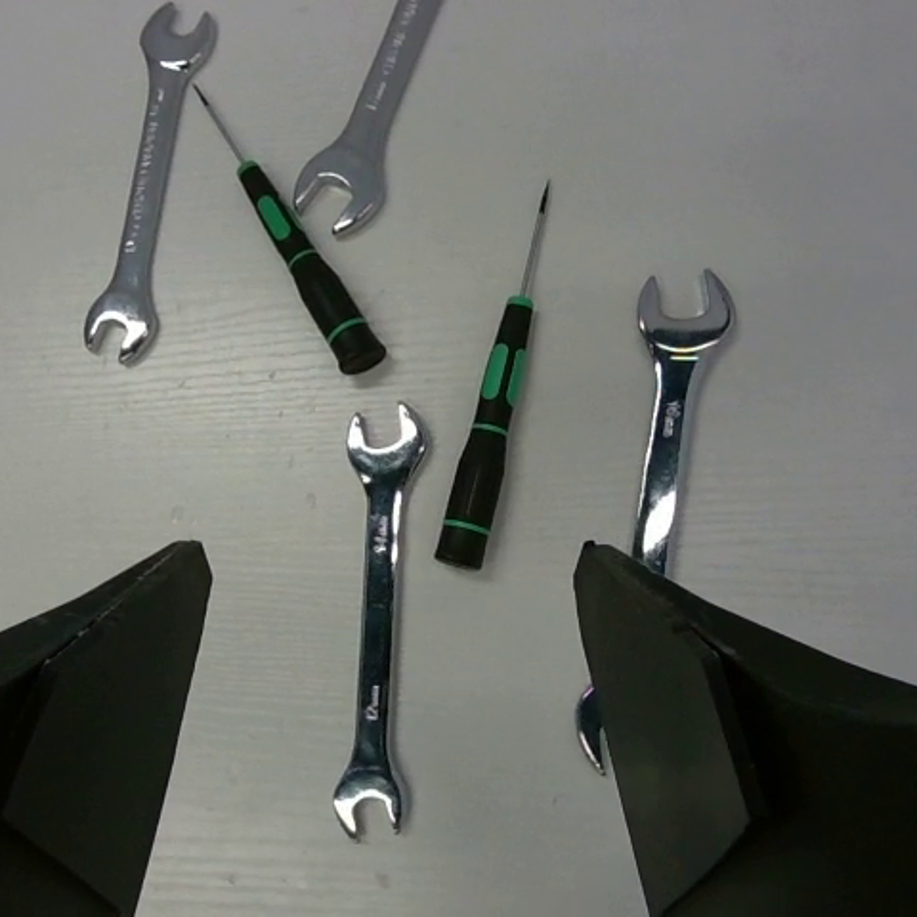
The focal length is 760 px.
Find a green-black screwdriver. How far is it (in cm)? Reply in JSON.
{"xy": [480, 467], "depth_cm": 25.3}
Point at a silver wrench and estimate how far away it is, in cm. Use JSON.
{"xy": [348, 163], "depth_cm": 29.0}
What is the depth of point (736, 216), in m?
0.263
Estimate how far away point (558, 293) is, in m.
0.270
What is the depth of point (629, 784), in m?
0.113
